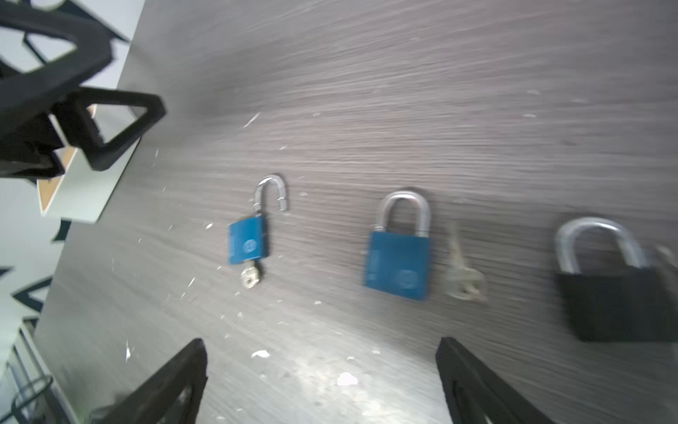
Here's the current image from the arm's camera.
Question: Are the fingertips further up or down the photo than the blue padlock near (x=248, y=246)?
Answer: Down

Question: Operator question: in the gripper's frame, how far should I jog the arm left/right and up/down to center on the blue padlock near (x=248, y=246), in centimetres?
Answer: 6.3 cm left; 2.7 cm down

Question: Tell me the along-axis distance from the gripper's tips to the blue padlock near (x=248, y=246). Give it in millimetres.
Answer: About 110 mm

